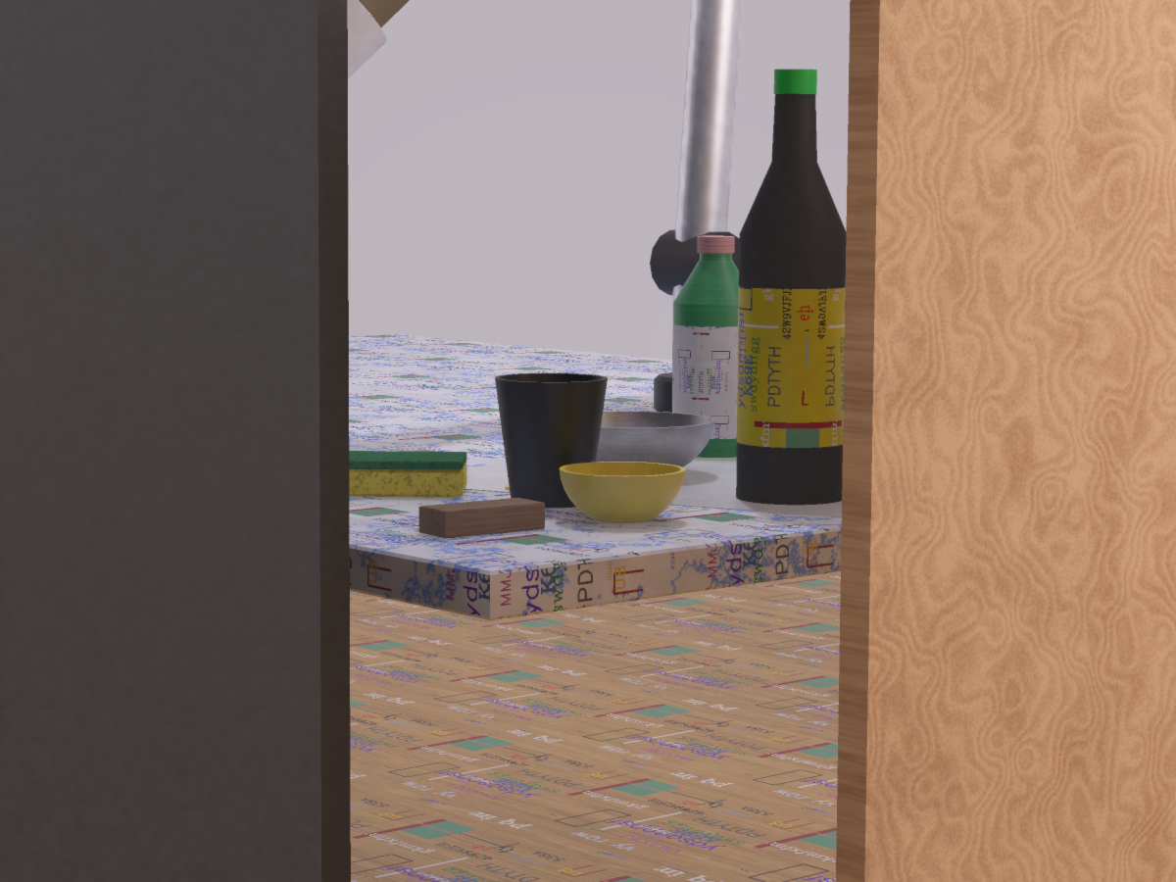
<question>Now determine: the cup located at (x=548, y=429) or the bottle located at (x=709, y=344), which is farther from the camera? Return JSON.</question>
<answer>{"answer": "bottle"}</answer>
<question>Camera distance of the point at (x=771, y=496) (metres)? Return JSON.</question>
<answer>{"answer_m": 1.9}</answer>
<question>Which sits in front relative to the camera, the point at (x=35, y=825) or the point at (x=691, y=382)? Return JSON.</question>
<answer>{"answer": "point at (x=35, y=825)"}</answer>
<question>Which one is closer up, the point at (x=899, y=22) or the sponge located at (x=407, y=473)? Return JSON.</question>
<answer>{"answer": "point at (x=899, y=22)"}</answer>
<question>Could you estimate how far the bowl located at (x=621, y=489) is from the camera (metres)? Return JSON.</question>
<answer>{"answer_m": 1.8}</answer>
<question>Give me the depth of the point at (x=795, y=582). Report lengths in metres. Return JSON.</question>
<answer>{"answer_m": 5.6}</answer>
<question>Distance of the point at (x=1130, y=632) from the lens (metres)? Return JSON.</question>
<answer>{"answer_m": 1.5}</answer>
